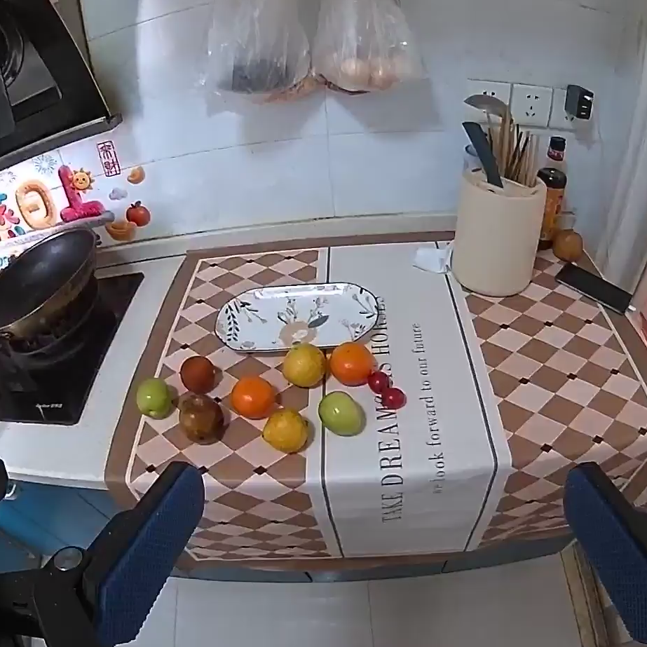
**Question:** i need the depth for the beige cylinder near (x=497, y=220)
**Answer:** About 67 cm from the camera.

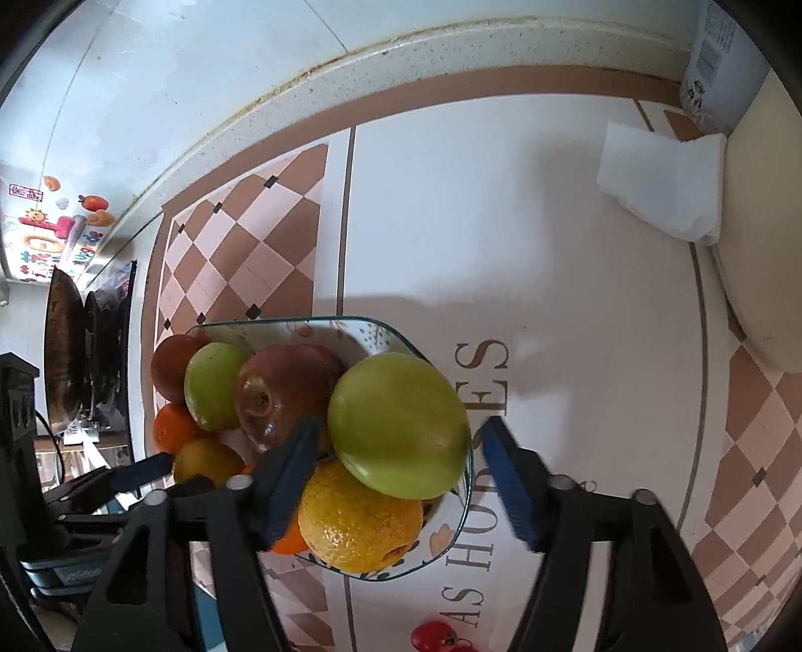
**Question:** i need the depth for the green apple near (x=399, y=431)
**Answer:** About 10 cm from the camera.

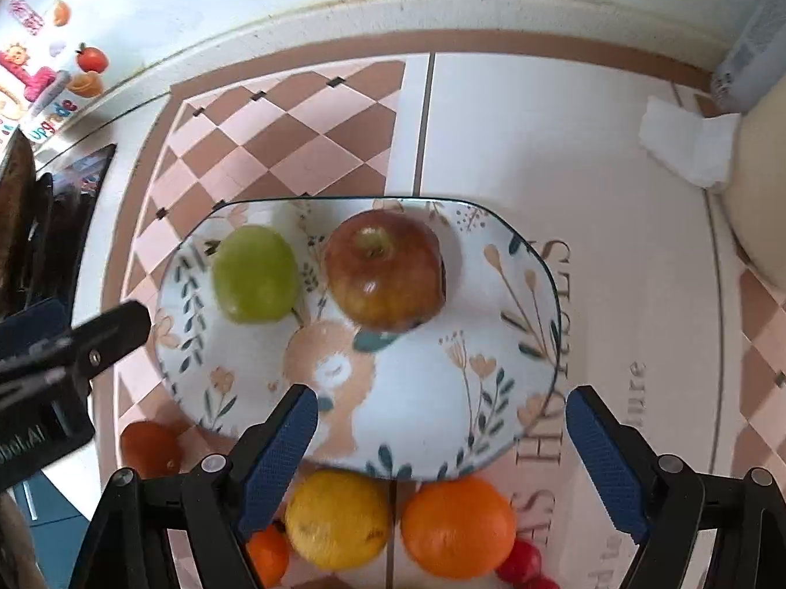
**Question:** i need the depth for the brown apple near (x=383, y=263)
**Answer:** About 16 cm from the camera.

